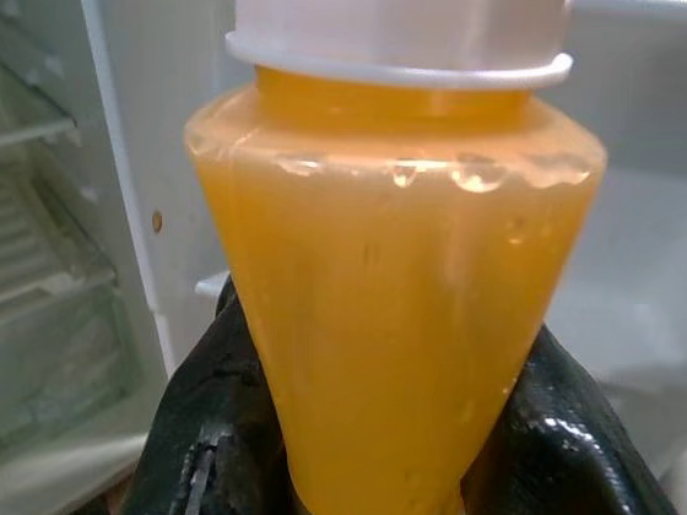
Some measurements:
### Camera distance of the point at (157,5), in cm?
22.7 cm

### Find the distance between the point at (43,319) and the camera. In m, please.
0.521 m

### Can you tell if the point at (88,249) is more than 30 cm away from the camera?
yes

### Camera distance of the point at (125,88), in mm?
240 mm

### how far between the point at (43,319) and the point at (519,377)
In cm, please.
58.0 cm

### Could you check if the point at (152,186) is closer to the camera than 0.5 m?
yes

